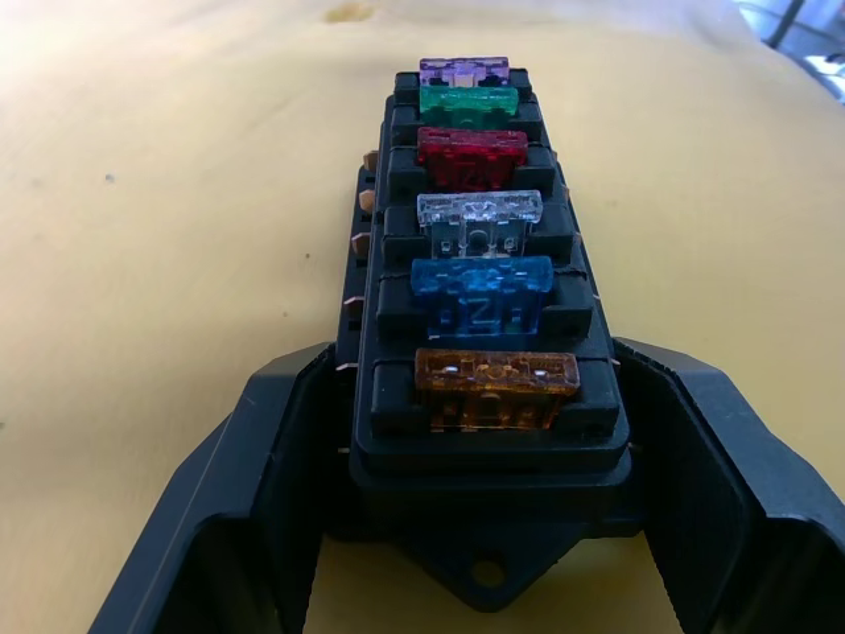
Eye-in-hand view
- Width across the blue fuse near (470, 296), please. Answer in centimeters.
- About 1.2 cm, judging by the image.
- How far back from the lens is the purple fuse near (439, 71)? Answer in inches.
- Close to 5.0 in.
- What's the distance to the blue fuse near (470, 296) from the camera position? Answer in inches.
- About 3.0 in.
